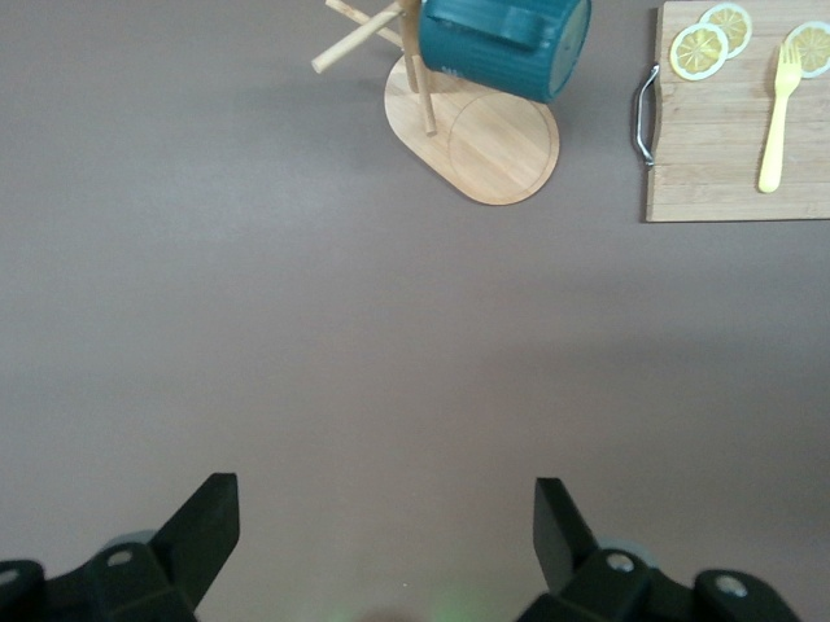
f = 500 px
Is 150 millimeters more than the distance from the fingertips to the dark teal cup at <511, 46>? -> no
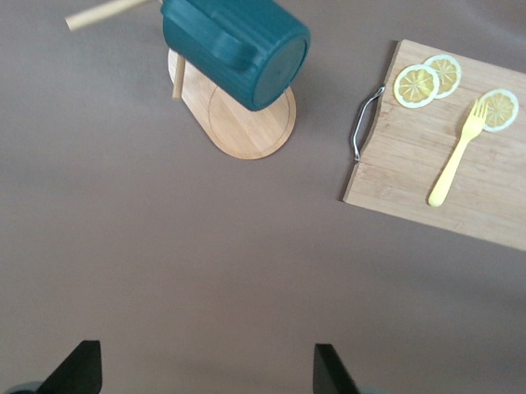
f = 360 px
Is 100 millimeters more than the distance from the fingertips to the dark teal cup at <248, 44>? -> no
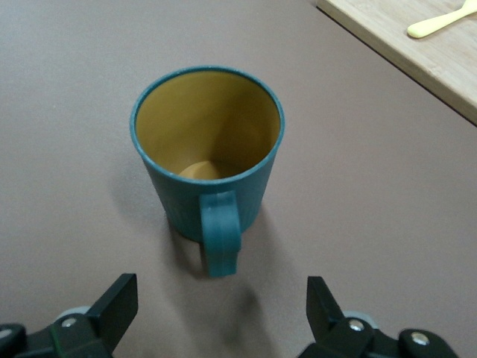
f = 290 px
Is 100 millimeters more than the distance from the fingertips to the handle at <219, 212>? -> yes
